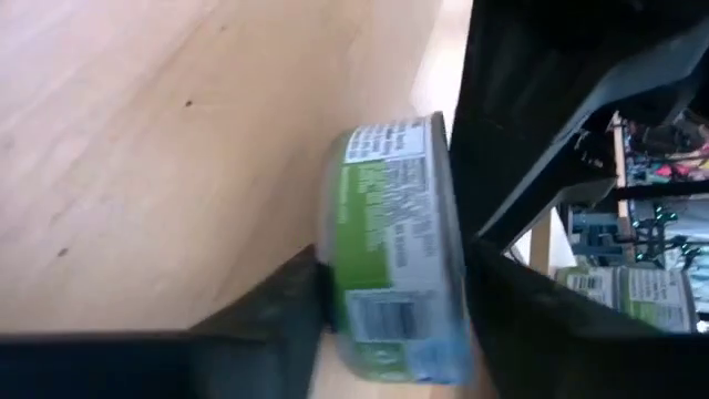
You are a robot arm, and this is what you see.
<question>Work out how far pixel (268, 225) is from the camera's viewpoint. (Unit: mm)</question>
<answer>approximately 111 mm</answer>
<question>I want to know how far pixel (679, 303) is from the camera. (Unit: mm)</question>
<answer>approximately 261 mm</answer>
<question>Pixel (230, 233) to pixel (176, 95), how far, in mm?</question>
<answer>approximately 38 mm</answer>
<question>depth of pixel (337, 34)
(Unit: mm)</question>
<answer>approximately 142 mm</answer>
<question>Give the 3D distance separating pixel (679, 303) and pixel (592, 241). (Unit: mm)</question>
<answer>approximately 3341 mm</answer>
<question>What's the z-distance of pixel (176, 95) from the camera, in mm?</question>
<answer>approximately 90 mm</answer>
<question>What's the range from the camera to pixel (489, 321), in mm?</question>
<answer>approximately 83 mm</answer>
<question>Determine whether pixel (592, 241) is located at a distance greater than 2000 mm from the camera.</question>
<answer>yes</answer>
